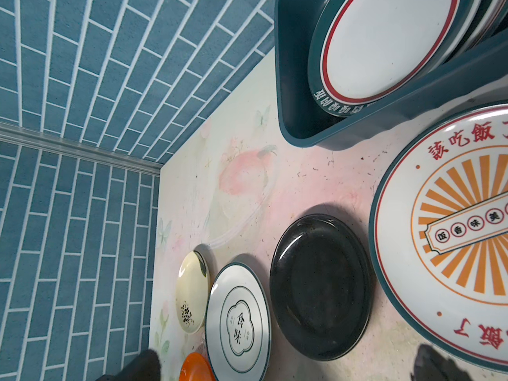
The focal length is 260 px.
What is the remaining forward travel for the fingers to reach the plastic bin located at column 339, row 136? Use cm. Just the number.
19.5
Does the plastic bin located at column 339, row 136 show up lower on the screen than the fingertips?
no
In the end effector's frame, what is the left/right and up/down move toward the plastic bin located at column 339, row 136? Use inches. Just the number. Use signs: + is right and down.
+2.3, -1.2
